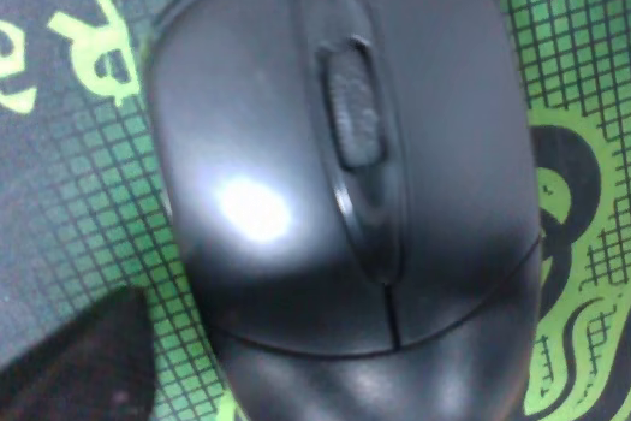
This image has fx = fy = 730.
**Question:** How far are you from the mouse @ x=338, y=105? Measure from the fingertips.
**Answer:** Distance is 4.2 cm.

